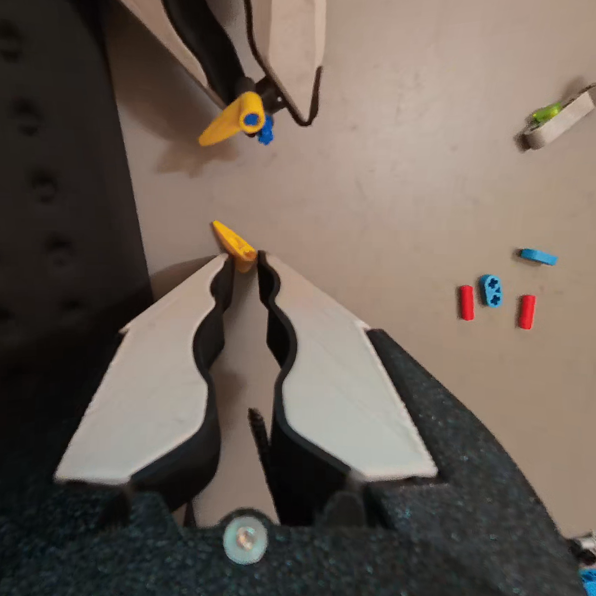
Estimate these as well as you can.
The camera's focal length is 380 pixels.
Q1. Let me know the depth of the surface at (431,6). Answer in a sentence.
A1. The surface at (431,6) sits 15.4 centimeters from the camera.

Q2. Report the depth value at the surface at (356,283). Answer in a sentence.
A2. From where the picture was taken, the surface at (356,283) is about 17.2 centimeters away.

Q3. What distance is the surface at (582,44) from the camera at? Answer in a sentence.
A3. From the viewpoint of this photo, the surface at (582,44) is 17.2 centimeters away.

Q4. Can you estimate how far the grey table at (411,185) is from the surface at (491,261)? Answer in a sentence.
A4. Between the surface at (491,261) and the grey table at (411,185), the distance is 5.3 centimeters.

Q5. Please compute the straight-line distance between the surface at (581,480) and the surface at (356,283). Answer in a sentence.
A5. The real-world distance between the surface at (581,480) and the surface at (356,283) is approximately 17.3 centimeters.

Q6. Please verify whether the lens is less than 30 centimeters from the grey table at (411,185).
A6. yes

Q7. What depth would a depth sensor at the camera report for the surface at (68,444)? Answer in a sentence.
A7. Along the camera's viewing axis, the surface at (68,444) is 6.4 centimeters out.

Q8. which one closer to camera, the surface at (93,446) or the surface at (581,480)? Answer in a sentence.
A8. The nearer to the camera, of the surface at (93,446) and the surface at (581,480), is the surface at (93,446).

